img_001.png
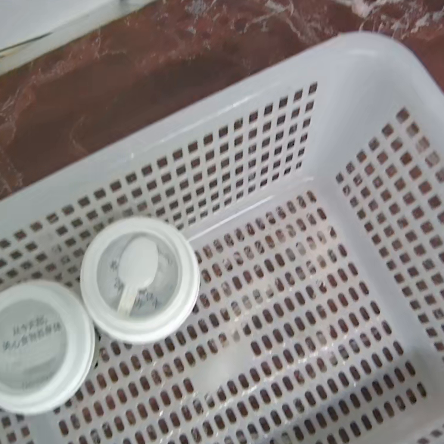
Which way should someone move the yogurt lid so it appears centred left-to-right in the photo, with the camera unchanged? right
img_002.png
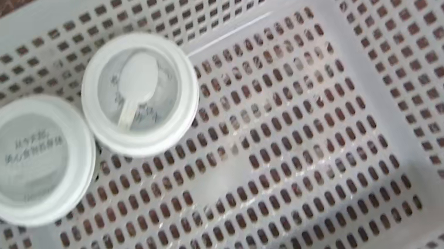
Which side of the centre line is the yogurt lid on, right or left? left
